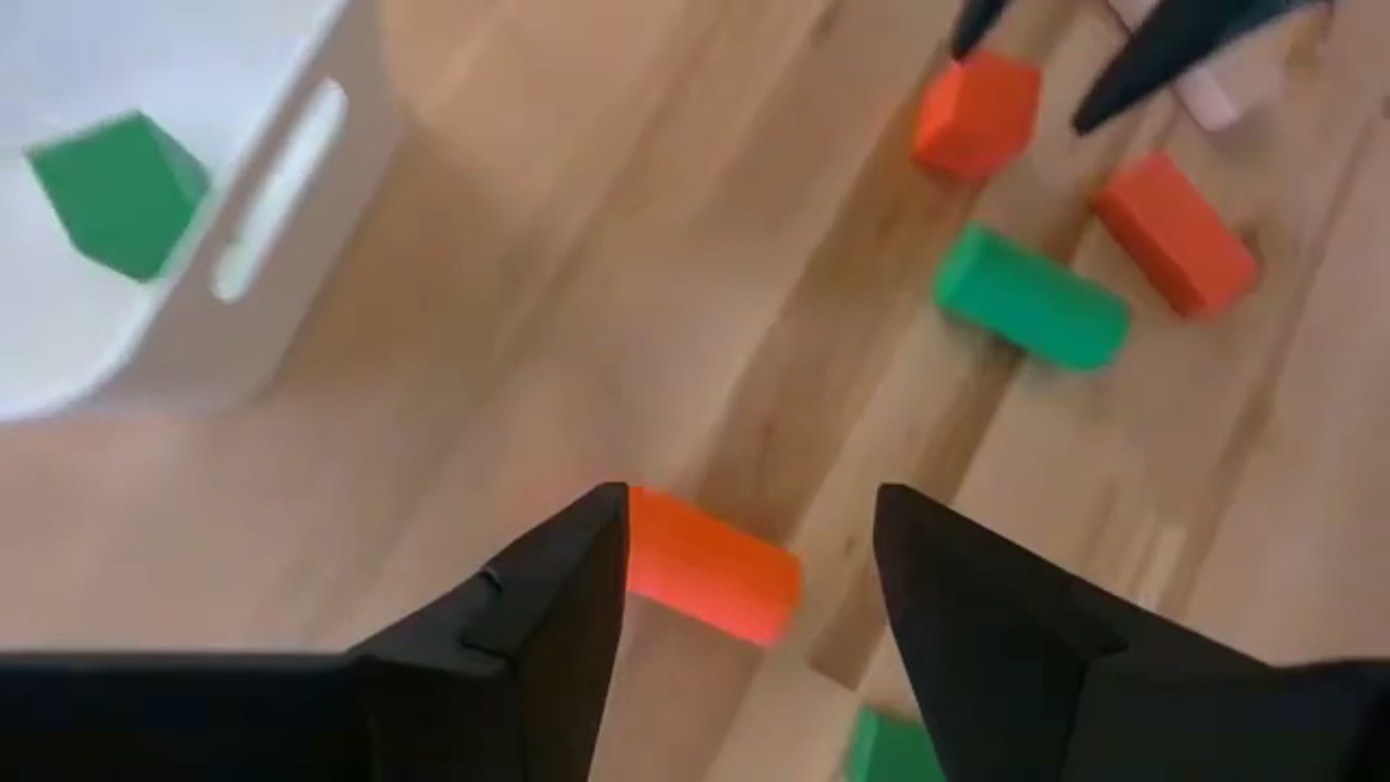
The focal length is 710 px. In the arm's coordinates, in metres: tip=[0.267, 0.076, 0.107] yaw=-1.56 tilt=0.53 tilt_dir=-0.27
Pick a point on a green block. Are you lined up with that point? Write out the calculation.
Green block: pixel (120, 194)
Spot straight below the gripper: (681, 513)
Offset right in the picture ≈ -0.153 m
Offset up in the picture ≈ 0.086 m
Picture right, in the arm's axes = (cos(yaw), sin(yaw)) = (cos(-1.56), sin(-1.56)) = (0.011, -1.000)
Picture up, in the arm's axes = (-sin(yaw), cos(yaw)) = (1.000, 0.011)
Move = offset right × picture right + offset up × picture up = -0.153 × (0.011, -1.000) + 0.086 × (1.000, 0.011) = (0.084, 0.154) m
Goal = tip + move = (0.267, 0.076) + (0.084, 0.154) = (0.351, 0.230) m
Distance to move = √(0.084² + 0.154²) = 0.175 m
Lined up (within 0.02 m)? 0.175 ≥ 0.02, so no
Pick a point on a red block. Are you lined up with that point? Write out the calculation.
Red block: pixel (706, 570)
Spot straight below the gripper: (681, 513)
Offset right in the picture ≈ 0.007 m
Offset up in the picture ≈ -0.016 m
Picture right, in the arm's axes = (cos(yaw), sin(yaw)) = (cos(-1.56), sin(-1.56)) = (0.011, -1.000)
Picture up, in the arm's axes = (-sin(yaw), cos(yaw)) = (1.000, 0.011)
Move = offset right × picture right + offset up × picture up = 0.007 × (0.011, -1.000) + (-0.016) × (1.000, 0.011) = (-0.016, -0.007) m
Goal = tip + move = (0.267, 0.076) + (-0.016, -0.007) = (0.251, 0.069) m
Distance to move = √((-0.016)² + (-0.007)²) = 0.017 m
Lined up (within 0.02 m)? 0.017 < 0.02, so yes
